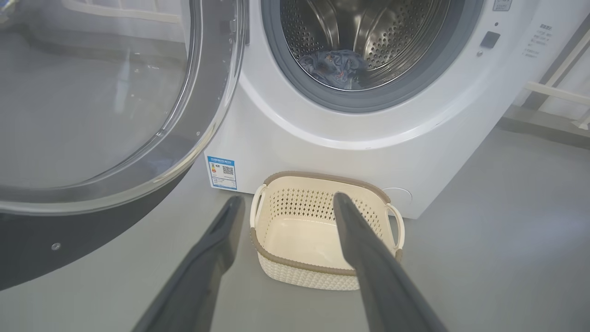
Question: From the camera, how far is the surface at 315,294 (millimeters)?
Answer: Roughly 452 millimeters

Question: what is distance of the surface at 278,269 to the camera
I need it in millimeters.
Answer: Roughly 399 millimeters

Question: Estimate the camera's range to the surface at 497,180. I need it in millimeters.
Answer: Roughly 821 millimeters

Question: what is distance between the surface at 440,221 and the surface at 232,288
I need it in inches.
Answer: Roughly 22.6 inches

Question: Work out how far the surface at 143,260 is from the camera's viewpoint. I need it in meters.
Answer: Roughly 0.462 meters

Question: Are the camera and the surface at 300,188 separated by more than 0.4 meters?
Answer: Yes

